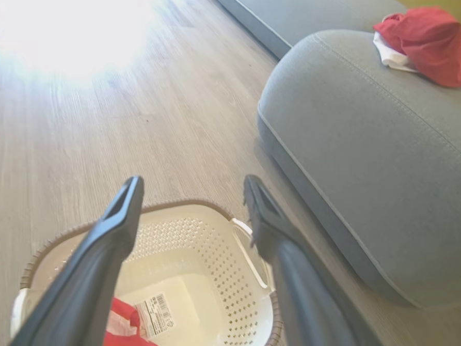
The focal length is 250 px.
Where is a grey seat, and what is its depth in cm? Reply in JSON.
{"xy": [401, 151], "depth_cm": 39.1}
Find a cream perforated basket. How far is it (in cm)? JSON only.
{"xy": [193, 262], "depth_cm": 47.9}
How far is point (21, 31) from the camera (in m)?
0.87
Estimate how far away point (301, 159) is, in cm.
56.5
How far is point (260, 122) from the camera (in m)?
0.68
